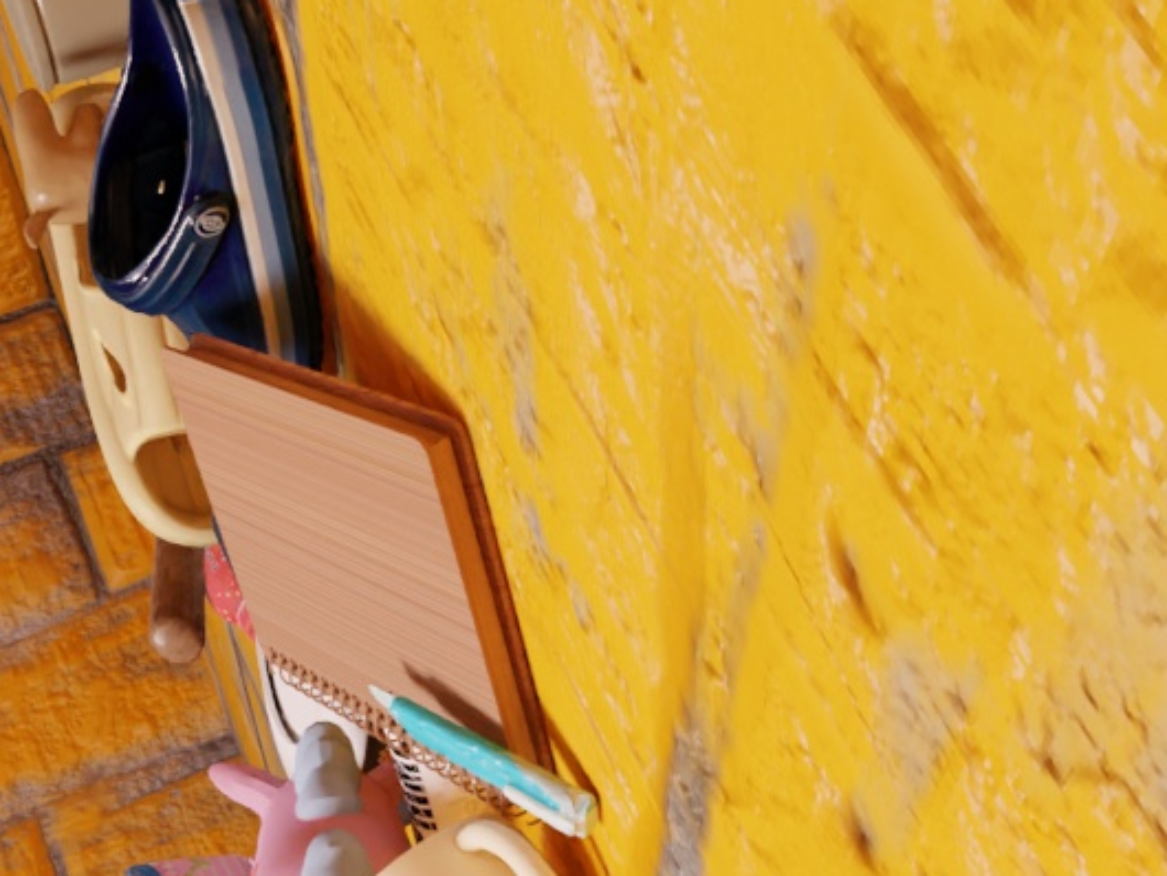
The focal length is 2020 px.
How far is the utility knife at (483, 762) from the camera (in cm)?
75.9
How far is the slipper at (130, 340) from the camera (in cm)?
106.1
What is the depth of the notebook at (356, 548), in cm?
82.2
